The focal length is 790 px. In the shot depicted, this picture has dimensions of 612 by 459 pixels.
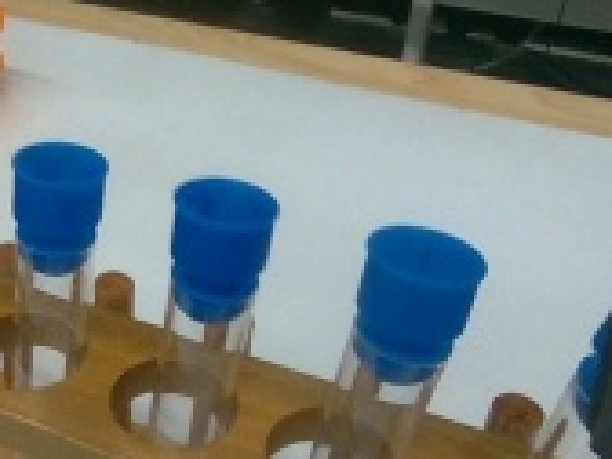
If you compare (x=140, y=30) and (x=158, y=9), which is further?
(x=158, y=9)

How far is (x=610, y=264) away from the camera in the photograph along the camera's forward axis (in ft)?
1.145

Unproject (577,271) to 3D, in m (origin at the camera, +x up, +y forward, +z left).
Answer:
(-0.017, 0.341, -0.103)

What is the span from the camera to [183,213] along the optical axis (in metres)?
0.118

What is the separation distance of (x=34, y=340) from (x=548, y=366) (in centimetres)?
20.3

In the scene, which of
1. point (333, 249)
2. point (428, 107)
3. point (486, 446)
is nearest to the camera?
point (486, 446)

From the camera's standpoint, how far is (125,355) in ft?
0.482

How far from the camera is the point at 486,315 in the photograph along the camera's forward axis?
1.025ft

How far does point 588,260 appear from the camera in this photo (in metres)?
0.349

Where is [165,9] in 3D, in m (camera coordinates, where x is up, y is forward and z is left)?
(0.535, 1.896, 0.340)

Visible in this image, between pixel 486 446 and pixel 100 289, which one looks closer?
pixel 486 446

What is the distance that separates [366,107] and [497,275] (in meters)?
0.148

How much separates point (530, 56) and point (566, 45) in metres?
0.102

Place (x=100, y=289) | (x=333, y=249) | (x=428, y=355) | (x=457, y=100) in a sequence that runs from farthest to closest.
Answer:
(x=457, y=100) > (x=333, y=249) > (x=100, y=289) > (x=428, y=355)

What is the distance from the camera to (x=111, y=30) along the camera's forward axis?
560 millimetres

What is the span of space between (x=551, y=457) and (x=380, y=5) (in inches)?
88.22

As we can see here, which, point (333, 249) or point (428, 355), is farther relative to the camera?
point (333, 249)

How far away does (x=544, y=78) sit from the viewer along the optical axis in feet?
6.650

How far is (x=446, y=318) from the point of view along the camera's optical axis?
0.116 meters

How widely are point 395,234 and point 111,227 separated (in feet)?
0.759

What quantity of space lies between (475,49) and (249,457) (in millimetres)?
2102

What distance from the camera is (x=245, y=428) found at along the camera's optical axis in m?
0.137

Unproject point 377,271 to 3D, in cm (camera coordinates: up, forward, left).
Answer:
(-0.6, 11.5, -0.9)
